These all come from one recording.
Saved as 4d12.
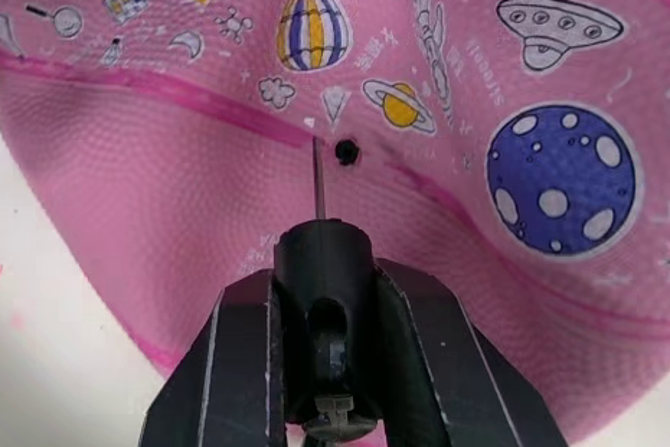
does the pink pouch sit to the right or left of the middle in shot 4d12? right
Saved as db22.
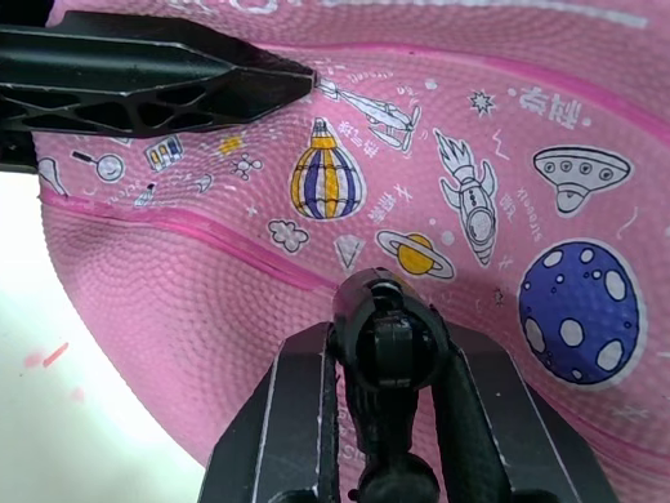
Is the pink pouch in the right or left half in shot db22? right
